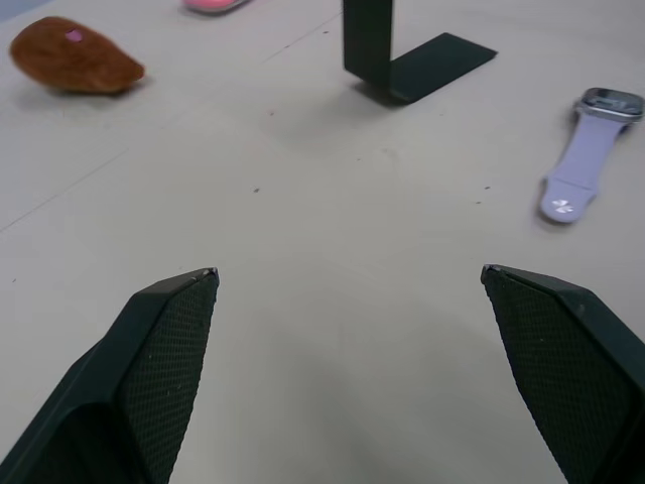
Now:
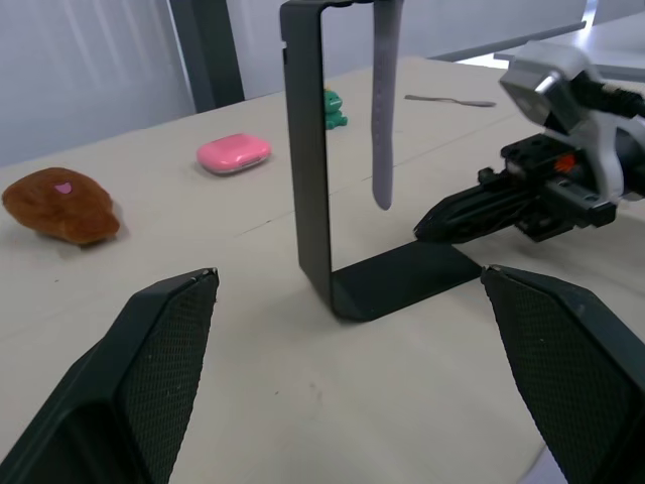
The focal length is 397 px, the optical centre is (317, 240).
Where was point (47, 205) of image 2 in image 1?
[65, 55]
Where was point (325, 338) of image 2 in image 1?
[381, 120]
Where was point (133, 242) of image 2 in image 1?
[161, 85]
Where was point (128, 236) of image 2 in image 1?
[152, 80]
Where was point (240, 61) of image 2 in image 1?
out of view
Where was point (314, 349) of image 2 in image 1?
[376, 128]
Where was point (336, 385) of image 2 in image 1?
[404, 147]
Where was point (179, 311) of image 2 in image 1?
on the gripper
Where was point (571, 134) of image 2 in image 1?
out of view
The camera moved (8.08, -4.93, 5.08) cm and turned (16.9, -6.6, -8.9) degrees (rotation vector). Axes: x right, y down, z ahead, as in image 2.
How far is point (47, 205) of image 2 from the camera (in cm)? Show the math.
Same point in image 1: (65, 55)
Lens distortion: small
Without the rotation = (65, 55) rotated by (-16.9, 6.6, 8.9) degrees = (162, 162)
Disparity in x = 162 − 47 = 115 px
Pixels from centre = 162 − 317 = -155 px
Depth = (focal length × move right − pixels from centre × move ahead) ÷ disparity = (397 × 8.08 − (-155) × 5.08) ÷ 115 = (3207.76 − (-787.4)) ÷ 115 = 3995.16 ÷ 115 = 34.7 cm
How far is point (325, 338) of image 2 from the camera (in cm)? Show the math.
Same point in image 1: (381, 120)
Lens distortion: small
Without the rotation = (381, 120) rotated by (-16.9, 6.6, 8.9) degrees = (434, 253)
Disparity in x = 434 − 325 = 109 px
Pixels from centre = 434 − 317 = 117 px
Depth = (focal length × move right − pixels from centre × move ahead) ÷ disparity = (397 × 8.08 − 117 × 5.08) ÷ 109 = (3207.76 − 594.36) ÷ 109 = 2613.4 ÷ 109 = 24.0 cm
